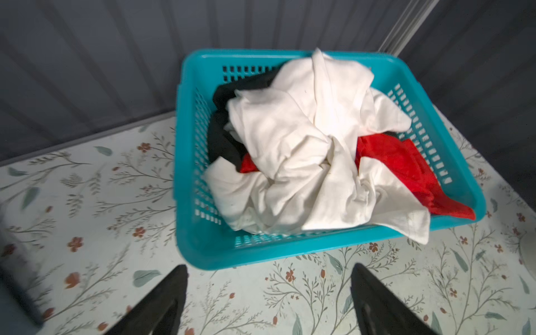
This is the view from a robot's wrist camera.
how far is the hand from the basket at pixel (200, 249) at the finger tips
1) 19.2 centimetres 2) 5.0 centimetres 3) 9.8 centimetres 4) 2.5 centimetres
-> 3
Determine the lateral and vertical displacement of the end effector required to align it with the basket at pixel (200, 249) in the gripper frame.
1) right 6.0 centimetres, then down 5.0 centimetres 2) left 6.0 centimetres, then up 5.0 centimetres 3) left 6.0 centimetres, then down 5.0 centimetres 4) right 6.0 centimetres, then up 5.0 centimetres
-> 3
